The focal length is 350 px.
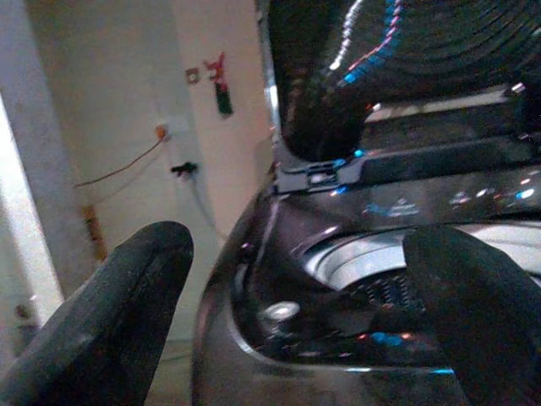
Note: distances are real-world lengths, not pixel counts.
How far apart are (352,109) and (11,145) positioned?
1.520ft

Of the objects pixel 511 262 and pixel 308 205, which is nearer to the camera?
pixel 511 262

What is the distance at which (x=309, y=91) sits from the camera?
535 mm

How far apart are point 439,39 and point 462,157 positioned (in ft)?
0.59

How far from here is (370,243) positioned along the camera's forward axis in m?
0.55

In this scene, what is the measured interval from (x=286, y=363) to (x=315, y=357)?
1.7cm

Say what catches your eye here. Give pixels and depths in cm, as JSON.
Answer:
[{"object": "open washing machine", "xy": [355, 253], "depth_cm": 54.3}]

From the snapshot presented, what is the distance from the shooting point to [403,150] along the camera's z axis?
0.54 m

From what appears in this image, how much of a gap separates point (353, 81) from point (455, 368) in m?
0.51

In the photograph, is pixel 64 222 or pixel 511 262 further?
pixel 64 222

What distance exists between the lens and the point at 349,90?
530 millimetres

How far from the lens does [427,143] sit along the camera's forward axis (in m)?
0.54

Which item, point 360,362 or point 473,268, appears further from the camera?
point 360,362

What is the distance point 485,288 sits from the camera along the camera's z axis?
0.07 meters

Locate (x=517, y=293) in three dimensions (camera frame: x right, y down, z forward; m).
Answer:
(0.046, 0.017, 0.065)

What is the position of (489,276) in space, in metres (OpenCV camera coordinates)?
(0.045, 0.015, 0.071)

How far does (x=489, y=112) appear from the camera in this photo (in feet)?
1.70

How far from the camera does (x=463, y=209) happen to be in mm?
544
